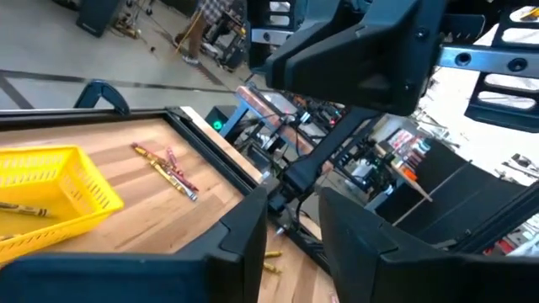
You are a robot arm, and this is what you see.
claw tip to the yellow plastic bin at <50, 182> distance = 39.1 cm
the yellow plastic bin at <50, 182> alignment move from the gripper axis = left by 30.3 cm, down by 10.2 cm
